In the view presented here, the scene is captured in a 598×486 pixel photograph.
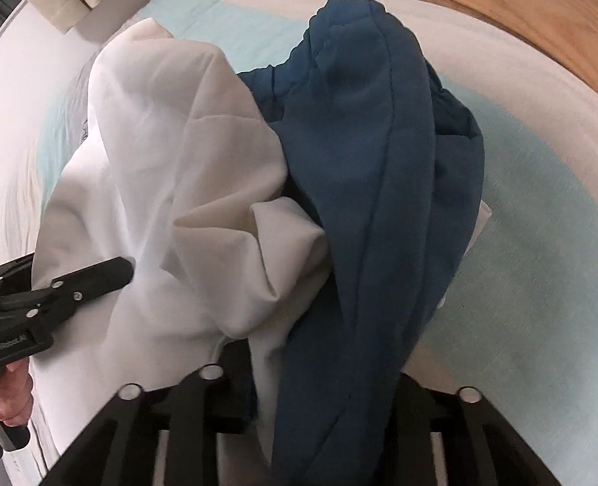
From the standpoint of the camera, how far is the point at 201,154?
8.8 cm

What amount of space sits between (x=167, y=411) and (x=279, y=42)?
1.392 feet

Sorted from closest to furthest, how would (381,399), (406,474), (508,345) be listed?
1. (406,474)
2. (381,399)
3. (508,345)

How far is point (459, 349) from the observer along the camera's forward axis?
11.7 cm

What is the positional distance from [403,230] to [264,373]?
0.061 metres

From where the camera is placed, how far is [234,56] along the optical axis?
33.5 centimetres

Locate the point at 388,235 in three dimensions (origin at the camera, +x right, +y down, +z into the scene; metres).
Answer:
(0.025, -0.002, 0.072)

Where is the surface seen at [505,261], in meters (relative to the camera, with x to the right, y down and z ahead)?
(0.115, 0.009, 0.121)

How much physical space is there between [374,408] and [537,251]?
0.131 metres

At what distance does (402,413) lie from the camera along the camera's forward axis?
6.0 centimetres

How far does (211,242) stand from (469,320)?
130mm

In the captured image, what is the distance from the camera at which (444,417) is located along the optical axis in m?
0.059

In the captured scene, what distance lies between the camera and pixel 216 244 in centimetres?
7.9

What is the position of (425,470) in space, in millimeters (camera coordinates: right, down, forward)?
(28, 50, 40)

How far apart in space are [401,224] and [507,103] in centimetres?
17.8

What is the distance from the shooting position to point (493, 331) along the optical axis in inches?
4.42

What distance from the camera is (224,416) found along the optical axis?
62 millimetres

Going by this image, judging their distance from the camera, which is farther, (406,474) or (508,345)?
(508,345)

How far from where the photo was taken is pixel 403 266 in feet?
0.230

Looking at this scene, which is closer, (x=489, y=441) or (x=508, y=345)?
(x=489, y=441)

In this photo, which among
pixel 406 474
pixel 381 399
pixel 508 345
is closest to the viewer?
pixel 406 474

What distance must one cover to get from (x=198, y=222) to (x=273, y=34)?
40.0 cm
